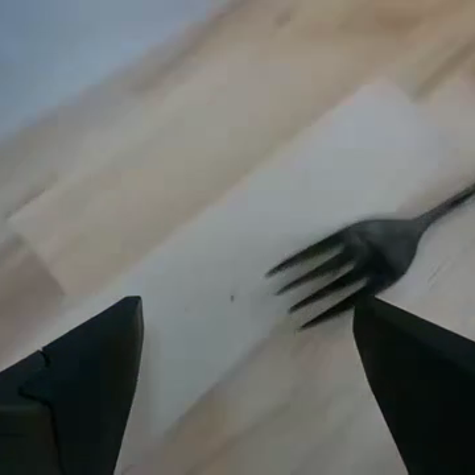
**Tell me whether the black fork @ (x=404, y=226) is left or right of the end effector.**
right

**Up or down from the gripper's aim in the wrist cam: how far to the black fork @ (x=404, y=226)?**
up by 1.0 centimeters

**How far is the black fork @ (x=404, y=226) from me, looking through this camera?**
approx. 14.7 centimeters

